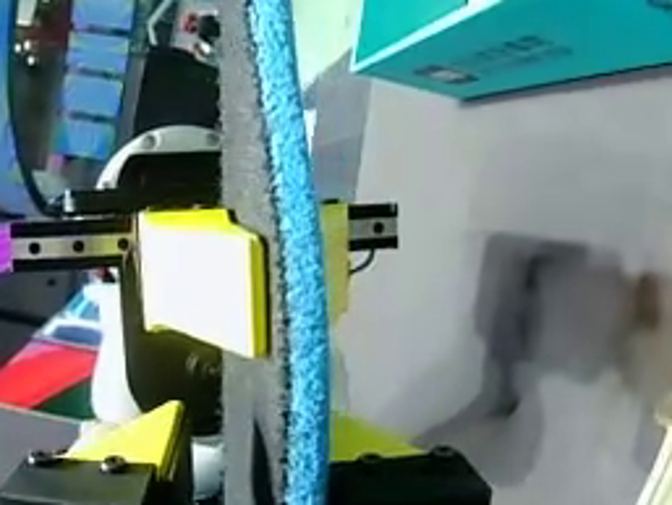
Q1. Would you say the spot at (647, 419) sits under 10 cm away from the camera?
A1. No

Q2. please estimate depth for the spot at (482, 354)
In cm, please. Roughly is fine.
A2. Around 53 cm

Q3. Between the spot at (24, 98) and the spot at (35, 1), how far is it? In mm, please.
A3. Around 1390 mm

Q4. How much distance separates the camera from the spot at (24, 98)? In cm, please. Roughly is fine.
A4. Around 646 cm

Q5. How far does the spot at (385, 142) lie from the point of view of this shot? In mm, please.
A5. Around 885 mm

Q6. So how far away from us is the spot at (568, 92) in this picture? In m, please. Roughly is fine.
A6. Around 0.44 m

